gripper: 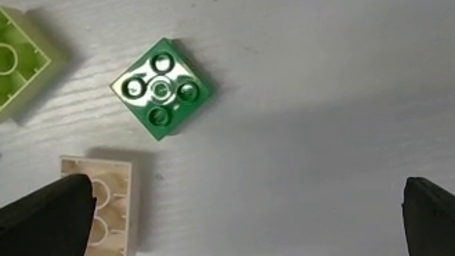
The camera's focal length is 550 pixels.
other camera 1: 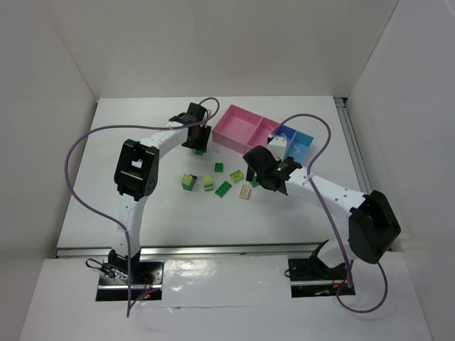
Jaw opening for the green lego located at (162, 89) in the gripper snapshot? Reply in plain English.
Around 32 mm across.
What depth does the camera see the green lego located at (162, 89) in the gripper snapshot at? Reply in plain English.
That's 229 mm.
